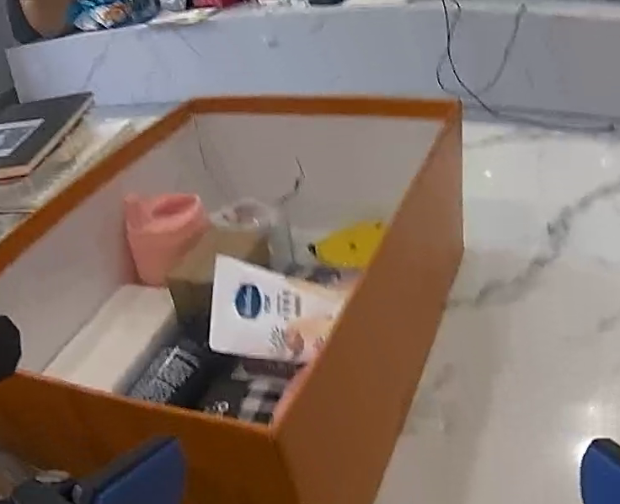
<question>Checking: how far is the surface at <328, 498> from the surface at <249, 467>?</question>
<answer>4.6 centimeters.</answer>
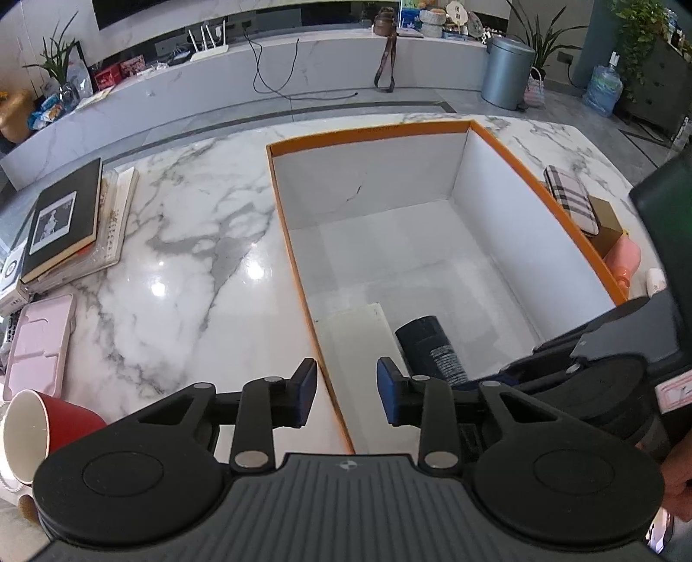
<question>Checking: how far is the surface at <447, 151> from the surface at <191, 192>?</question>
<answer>33.9 centimeters.</answer>
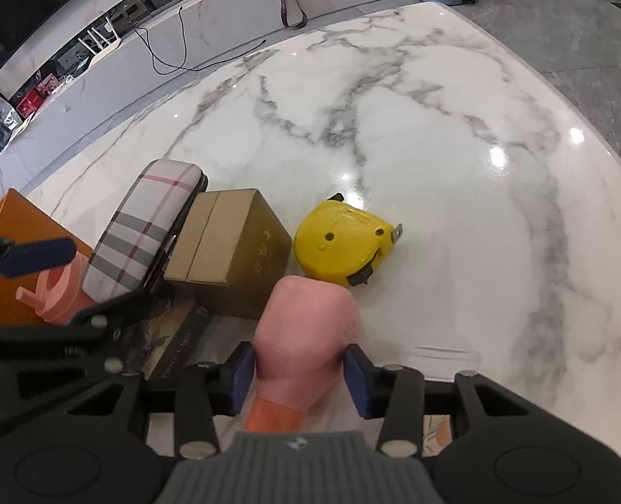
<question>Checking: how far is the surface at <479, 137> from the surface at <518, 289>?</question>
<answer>12.4 centimeters.</answer>
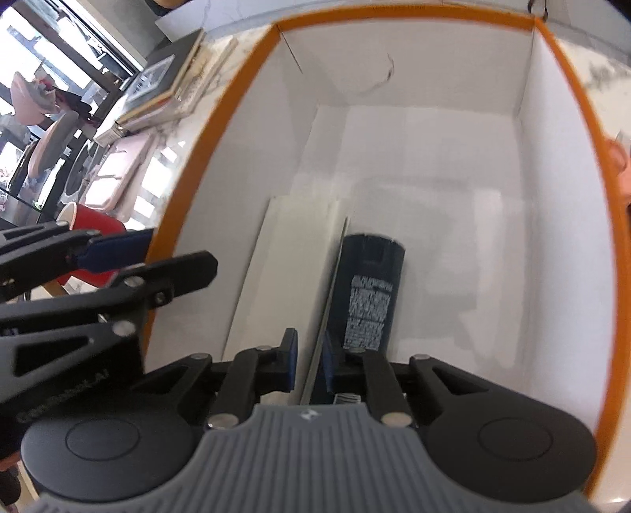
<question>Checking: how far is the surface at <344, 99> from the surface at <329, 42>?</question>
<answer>7.1 centimeters.</answer>
